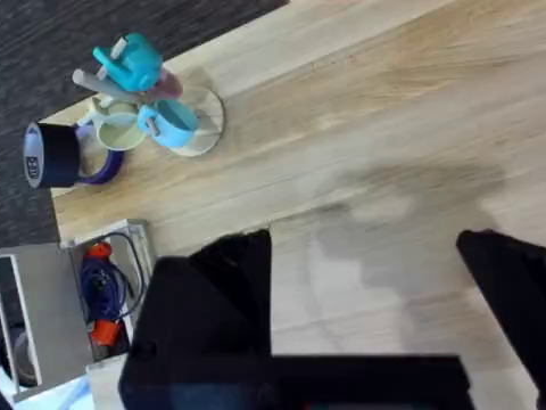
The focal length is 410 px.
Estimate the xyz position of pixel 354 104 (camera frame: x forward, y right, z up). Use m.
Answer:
(0.520, 0.102, 0.126)

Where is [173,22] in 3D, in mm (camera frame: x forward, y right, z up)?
(1652, -395, 725)

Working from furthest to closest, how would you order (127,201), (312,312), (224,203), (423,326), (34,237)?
(34,237) → (127,201) → (224,203) → (312,312) → (423,326)

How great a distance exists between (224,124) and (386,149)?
221 millimetres

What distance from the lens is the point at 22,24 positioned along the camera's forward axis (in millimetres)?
1903

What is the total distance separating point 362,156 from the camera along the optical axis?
513 mm

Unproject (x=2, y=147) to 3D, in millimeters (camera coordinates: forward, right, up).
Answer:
(1904, -1244, 264)

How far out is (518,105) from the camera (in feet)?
1.512

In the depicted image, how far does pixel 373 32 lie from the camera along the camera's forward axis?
516 millimetres

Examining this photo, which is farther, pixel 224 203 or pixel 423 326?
pixel 224 203

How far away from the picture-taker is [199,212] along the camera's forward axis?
1.911 ft

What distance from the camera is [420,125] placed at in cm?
49.3

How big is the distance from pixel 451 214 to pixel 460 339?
142mm

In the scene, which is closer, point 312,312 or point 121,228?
point 312,312

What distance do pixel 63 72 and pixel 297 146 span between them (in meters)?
1.670

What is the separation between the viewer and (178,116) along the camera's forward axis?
49.0cm

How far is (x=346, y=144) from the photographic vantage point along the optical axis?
1.707 feet

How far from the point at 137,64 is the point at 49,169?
0.255 m

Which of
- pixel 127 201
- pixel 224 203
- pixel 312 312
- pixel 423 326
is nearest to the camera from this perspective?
pixel 423 326

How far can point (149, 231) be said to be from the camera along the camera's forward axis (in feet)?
1.992

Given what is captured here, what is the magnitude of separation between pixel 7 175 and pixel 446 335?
79.38 inches

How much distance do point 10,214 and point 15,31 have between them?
0.848 m

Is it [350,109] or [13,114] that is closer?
[350,109]
